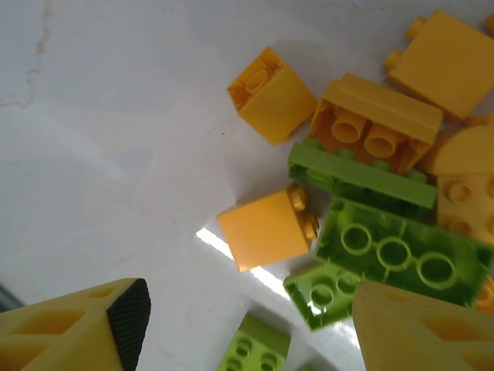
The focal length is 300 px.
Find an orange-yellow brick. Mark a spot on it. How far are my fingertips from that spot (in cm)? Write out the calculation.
Where the fingertips would meet: at (249, 294), depth ≈ 9.4 cm
Orange-yellow brick: at (266, 229), depth ≈ 14.7 cm
Forward = object depth − fingertip depth = 14.7 − 9.4 = 5.3 cm
Right of the fingertips ≈ 0.9 cm
Down from the fingertips ≈ -1.2 cm
Distance = √(forward² + right² + down²) = √(5.3² + 0.9² + (-1.2)²) = 5.5 cm
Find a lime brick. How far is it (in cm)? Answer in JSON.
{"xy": [251, 348], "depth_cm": 17.3}
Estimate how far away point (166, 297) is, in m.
0.208
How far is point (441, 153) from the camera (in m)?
0.121
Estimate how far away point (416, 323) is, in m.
0.065
